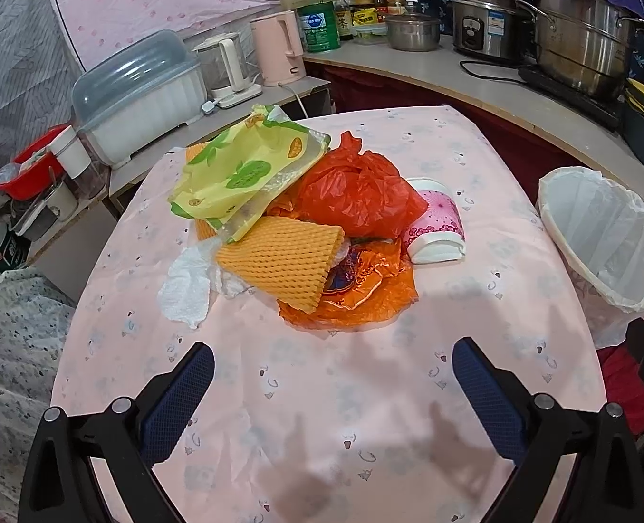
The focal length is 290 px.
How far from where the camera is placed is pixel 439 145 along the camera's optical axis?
40.8 cm

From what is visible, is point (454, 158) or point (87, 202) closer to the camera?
point (454, 158)

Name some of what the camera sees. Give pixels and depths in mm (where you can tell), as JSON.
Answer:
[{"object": "orange foam net", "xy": [282, 261]}, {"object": "red plastic bag", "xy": [358, 190], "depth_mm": 249}, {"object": "yellow-green wrapper", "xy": [245, 170], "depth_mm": 270}, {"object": "pink paper cup", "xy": [434, 228], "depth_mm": 265}, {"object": "orange wrapper", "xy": [358, 294], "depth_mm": 240}, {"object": "dish box", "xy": [139, 95], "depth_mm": 568}]

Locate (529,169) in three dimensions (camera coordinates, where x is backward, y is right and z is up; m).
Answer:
(-0.504, 0.457, 0.201)

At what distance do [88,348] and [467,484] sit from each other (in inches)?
18.15

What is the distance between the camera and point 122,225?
0.458 meters

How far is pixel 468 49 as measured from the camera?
0.615 meters

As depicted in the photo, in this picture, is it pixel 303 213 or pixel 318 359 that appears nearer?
pixel 318 359

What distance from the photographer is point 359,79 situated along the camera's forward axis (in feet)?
2.389

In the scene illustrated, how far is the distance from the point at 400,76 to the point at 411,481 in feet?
2.403

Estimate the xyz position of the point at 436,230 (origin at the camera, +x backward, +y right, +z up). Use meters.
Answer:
(-0.263, 0.109, 0.029)

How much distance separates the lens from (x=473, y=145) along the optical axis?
0.394 m

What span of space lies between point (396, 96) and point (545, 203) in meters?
0.546

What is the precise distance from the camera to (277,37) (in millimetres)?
678

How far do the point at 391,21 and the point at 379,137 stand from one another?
58.7 centimetres

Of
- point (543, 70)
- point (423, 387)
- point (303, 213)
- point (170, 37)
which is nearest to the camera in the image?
point (423, 387)

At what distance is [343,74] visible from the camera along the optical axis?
76.2 centimetres

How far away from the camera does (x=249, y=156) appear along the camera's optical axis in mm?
272
